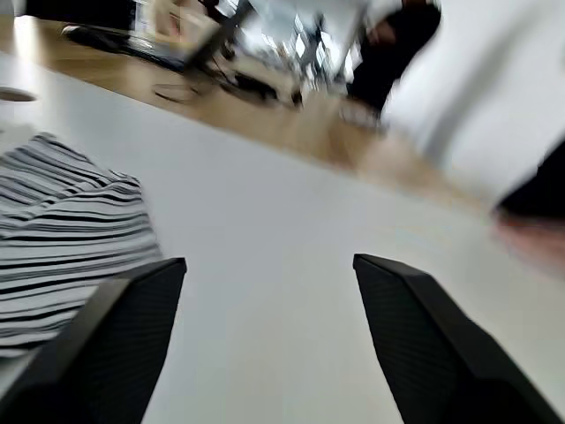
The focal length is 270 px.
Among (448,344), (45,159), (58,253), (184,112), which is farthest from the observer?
(184,112)

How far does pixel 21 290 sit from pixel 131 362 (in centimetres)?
11.6

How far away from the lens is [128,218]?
198mm

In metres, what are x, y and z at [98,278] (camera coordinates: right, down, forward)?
(-0.104, 0.027, 0.154)

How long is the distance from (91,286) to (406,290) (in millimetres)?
159

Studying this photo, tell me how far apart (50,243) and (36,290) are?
36 mm

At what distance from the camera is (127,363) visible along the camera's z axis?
0.212 ft

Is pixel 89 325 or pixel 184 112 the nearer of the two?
pixel 89 325

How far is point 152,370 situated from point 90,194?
7.05 inches

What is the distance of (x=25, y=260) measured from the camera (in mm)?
147

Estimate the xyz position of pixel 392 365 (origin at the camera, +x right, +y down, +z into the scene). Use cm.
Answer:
(3.2, 3.9, 7.8)

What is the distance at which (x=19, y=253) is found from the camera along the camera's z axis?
0.487 ft

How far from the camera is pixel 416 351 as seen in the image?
0.217ft

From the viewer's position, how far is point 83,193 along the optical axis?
20.2 cm

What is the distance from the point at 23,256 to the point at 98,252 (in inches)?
1.41

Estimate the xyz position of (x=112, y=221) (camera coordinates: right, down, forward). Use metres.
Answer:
(-0.119, -0.007, 0.191)

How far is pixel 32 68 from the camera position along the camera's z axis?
36.2 cm

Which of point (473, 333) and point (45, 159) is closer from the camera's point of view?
point (473, 333)

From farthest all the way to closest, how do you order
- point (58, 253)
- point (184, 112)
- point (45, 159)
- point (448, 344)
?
point (184, 112) → point (45, 159) → point (58, 253) → point (448, 344)

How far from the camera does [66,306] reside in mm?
135

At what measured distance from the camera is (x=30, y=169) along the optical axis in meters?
0.204

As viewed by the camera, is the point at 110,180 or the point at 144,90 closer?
the point at 110,180
